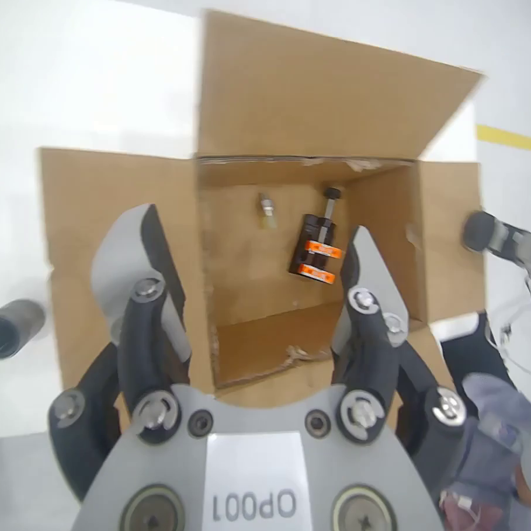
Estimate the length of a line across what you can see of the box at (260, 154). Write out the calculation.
Actual size ≈ 32.4 cm
Edges: (258, 21), (265, 376)
Size in the image = sqrt((265 - 258)^2 + (376 - 21)^2) = 355 px
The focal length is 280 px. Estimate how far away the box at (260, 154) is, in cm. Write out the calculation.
Distance from the camera = focal length * actual size / size in the image = 280 * 32.4 / 355 = 25.6 cm
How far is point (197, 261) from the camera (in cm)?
26.4
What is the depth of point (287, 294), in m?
0.479
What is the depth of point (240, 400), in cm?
27.3
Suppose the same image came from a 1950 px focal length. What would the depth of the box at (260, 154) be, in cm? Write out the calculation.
Distance from the camera = focal length * actual size / size in the image = 1950 * 32.4 / 355 = 178.0 cm
